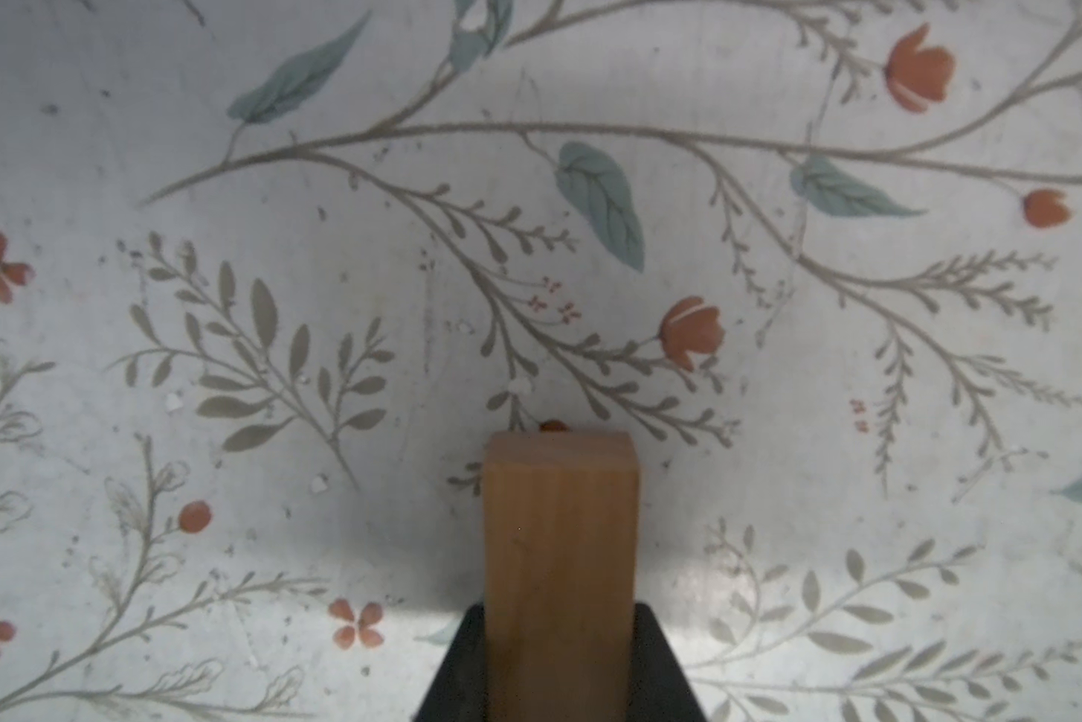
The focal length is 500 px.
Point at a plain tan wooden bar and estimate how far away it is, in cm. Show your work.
Position in the image: (532, 542)
Edge pixels: (485, 613), (633, 613)
Span in pixels = 633 - 485 = 148 px
True span ~ 2.4 cm
Depth = focal length * true span / span in pixels = 500 * 2.4 / 148 = 8.1 cm
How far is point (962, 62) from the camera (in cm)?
8.0
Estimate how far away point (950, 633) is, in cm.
10.0
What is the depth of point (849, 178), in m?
0.084
